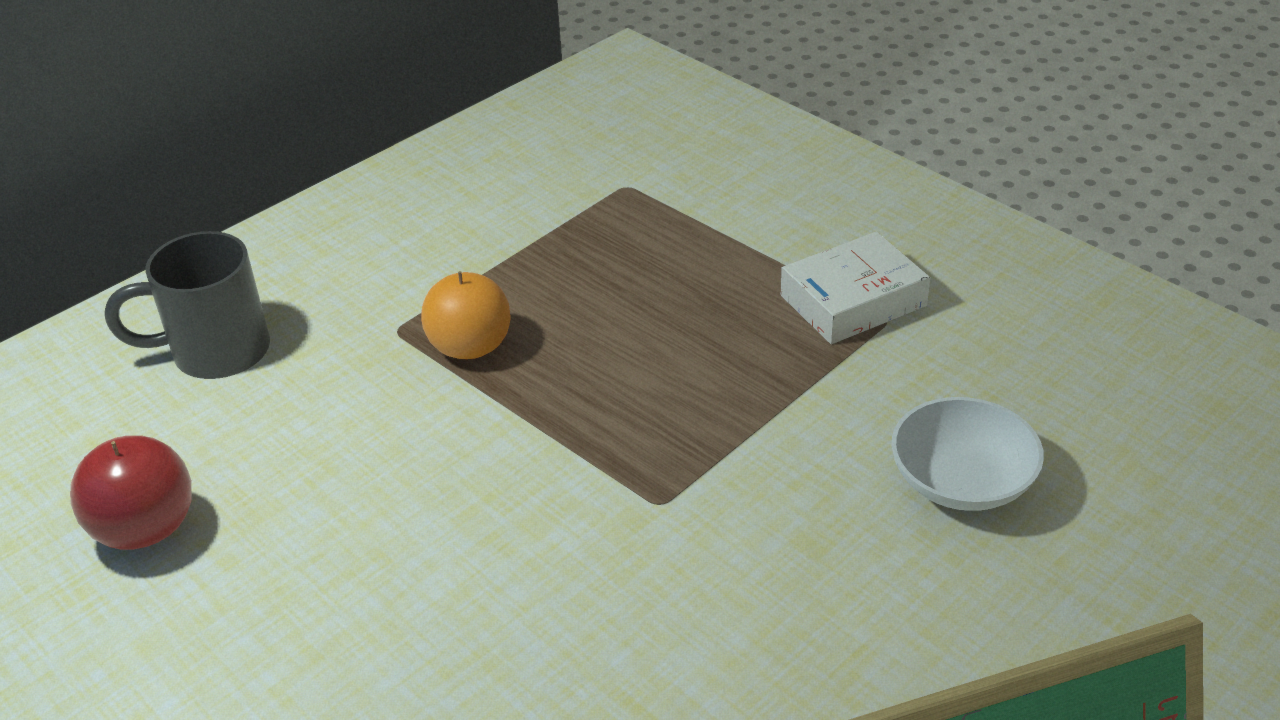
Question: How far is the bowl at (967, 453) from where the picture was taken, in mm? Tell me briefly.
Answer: Around 980 mm.

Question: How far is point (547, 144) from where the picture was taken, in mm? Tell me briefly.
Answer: Around 1293 mm.

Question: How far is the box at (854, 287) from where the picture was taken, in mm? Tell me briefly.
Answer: Around 1077 mm.

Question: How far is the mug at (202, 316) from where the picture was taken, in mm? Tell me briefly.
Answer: Around 1032 mm.

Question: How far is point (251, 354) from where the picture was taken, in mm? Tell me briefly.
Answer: Around 1074 mm.

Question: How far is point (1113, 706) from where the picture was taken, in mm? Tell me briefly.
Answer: Around 626 mm.

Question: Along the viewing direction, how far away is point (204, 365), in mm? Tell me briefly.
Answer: Close to 1062 mm.

